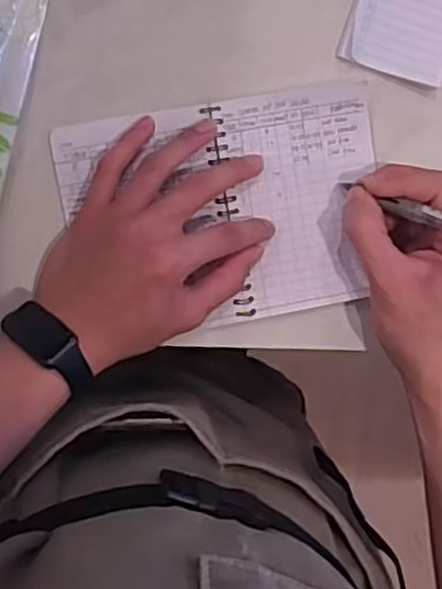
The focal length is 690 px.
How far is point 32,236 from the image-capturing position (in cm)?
44.0

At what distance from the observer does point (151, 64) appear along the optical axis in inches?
17.30

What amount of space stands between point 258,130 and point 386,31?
0.354 ft

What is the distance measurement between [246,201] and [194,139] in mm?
57

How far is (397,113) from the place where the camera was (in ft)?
1.507

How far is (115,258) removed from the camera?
15.64 inches

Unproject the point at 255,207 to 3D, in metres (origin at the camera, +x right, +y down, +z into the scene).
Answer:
(0.023, -0.058, 0.451)

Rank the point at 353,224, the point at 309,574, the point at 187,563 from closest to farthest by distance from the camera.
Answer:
1. the point at 187,563
2. the point at 309,574
3. the point at 353,224

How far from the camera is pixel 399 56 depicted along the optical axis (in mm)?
445

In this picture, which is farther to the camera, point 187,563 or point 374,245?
point 374,245

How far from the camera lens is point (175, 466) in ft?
1.314

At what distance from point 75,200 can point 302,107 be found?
16.0 cm

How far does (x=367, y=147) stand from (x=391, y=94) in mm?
39

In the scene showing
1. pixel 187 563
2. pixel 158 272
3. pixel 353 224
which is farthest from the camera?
pixel 353 224

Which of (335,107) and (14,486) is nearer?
(14,486)

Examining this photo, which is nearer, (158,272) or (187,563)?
(187,563)

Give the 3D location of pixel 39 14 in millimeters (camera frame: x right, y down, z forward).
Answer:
(-104, -159, 373)

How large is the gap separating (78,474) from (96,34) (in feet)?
0.890

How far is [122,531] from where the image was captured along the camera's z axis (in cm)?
32.6

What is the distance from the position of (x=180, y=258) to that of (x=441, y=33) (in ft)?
0.773

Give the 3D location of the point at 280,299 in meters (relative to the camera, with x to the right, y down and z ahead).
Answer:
(0.039, 0.003, 0.462)

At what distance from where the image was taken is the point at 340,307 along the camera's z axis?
47.5cm

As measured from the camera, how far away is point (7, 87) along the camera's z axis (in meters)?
0.370
